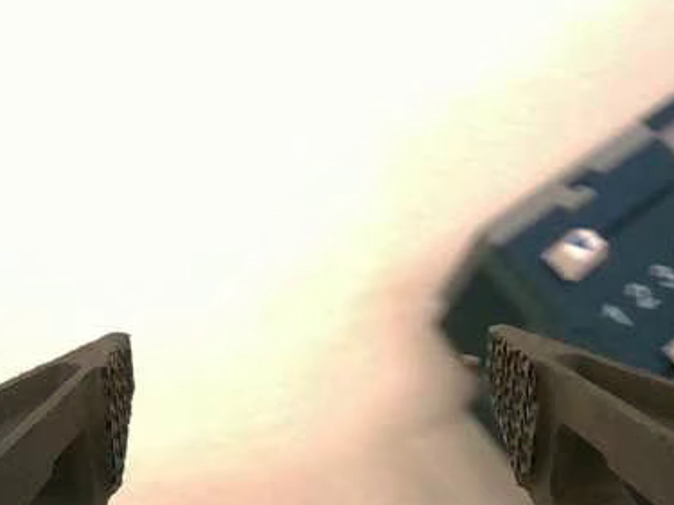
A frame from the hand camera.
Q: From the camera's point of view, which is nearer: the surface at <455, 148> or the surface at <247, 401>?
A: The surface at <247, 401>.
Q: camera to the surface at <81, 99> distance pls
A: About 42.0 centimeters.
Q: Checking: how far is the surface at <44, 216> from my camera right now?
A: About 38.7 centimeters.
